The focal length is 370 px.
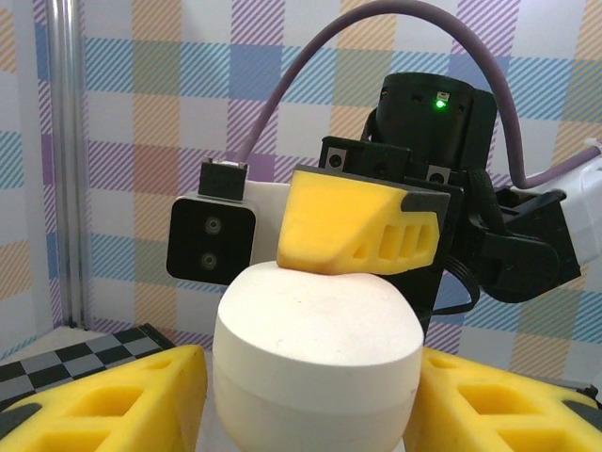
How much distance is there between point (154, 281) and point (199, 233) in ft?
1.945

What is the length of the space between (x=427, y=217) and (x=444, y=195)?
1.1 cm

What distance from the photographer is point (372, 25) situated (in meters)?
0.576

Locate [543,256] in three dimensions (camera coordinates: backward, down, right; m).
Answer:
(-0.214, 0.017, 0.145)

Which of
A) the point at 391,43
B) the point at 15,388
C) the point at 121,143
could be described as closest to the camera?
the point at 15,388

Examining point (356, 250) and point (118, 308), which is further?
point (118, 308)

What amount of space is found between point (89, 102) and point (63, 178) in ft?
0.481

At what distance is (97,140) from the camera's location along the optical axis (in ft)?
2.220

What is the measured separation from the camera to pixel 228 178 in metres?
0.184

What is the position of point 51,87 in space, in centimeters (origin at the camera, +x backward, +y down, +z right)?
(-63.3, -24.3, -42.3)

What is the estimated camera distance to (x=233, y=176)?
0.604 feet

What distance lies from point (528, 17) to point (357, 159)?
0.565m

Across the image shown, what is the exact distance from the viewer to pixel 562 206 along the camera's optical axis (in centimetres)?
22.8

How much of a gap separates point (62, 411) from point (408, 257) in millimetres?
94

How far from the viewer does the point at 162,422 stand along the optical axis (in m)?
0.065

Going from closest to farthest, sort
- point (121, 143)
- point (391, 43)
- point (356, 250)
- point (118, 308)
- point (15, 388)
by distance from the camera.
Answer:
point (356, 250) → point (15, 388) → point (391, 43) → point (121, 143) → point (118, 308)

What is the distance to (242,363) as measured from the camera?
0.196 feet

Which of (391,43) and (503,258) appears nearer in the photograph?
(503,258)

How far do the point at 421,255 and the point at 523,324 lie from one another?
629 mm

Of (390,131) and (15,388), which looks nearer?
(390,131)

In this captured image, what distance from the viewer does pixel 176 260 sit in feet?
0.581

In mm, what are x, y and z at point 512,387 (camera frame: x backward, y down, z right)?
(-67, 29, 40)

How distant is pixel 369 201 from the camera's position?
0.321ft
